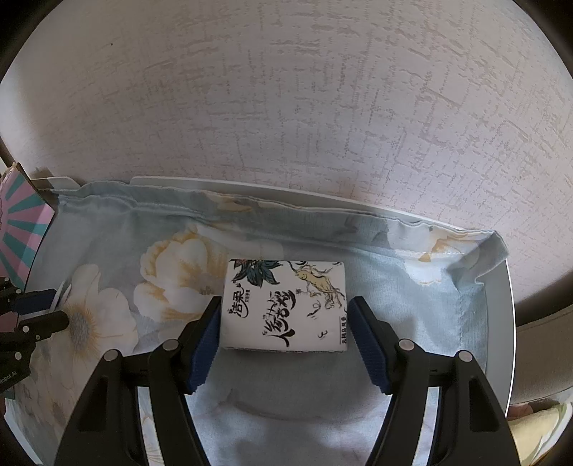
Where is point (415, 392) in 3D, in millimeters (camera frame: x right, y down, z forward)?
(41, 48, 47)

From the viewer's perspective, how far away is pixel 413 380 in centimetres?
5.2

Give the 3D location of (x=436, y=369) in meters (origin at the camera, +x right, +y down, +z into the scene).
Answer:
(0.058, 0.050, 0.059)

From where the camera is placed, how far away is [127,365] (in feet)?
0.199

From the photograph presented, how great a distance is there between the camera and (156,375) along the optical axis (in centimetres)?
5.4

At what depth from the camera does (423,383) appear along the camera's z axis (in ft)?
0.163

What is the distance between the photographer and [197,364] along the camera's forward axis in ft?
0.228

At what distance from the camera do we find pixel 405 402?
0.044 meters

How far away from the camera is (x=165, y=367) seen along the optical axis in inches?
2.32

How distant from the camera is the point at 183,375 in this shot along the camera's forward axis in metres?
0.060

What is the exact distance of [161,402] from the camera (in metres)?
0.044
